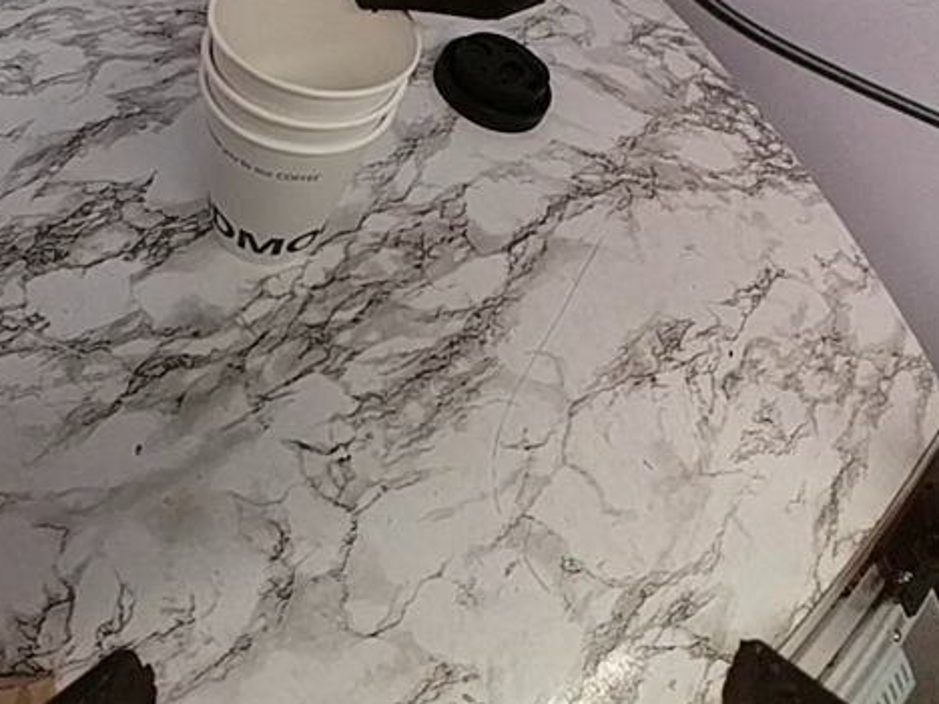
[INFO] width of the black lid in scene: 0.086 m.
